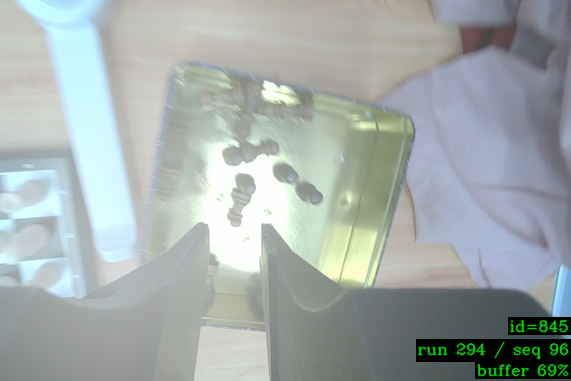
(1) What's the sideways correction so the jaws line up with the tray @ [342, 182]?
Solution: right by 8.6 cm
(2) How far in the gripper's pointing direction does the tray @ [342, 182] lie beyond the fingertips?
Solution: 10.8 cm
